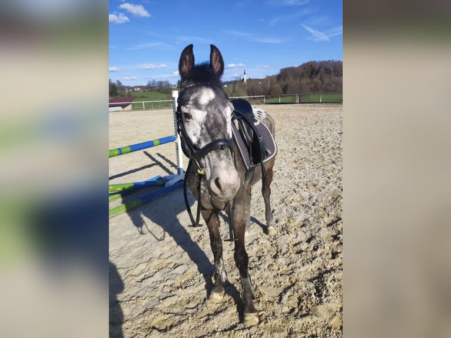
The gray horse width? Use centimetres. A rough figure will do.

51 centimetres

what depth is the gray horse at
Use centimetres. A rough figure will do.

168 centimetres

